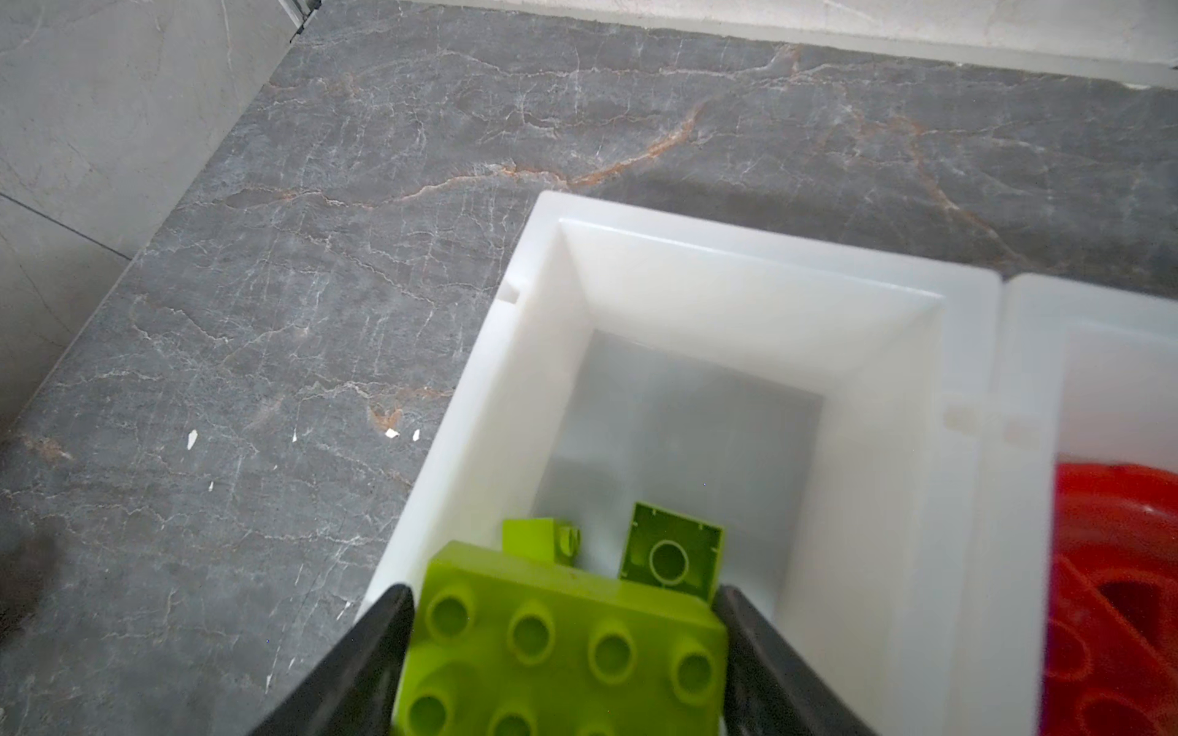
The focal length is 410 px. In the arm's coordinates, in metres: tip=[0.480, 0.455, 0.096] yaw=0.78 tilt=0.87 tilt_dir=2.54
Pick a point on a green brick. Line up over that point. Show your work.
Green brick: pixel (560, 651)
Going straight down, the gripper lands at: (561, 603)
Offset right in the picture ~ 0.004 m
Offset up in the picture ~ -0.006 m
Picture right, in the arm's axes = (cos(yaw), sin(yaw)) = (cos(0.78), sin(0.78)) = (0.711, 0.703)
Picture up, in the arm's axes = (-sin(yaw), cos(yaw)) = (-0.703, 0.711)
Move = offset right * picture right + offset up * picture up = 0.004 * (0.711, 0.703) + (-0.006) * (-0.703, 0.711) = (0.007, -0.001) m
Goal = tip + move = (0.480, 0.455) + (0.007, -0.001) = (0.487, 0.454) m
Distance to move = sqrt(0.007**2 + (-0.001)**2) = 0.007 m
Lined up before the move (within 0.02 m)? 0.007 < 0.02, so yes
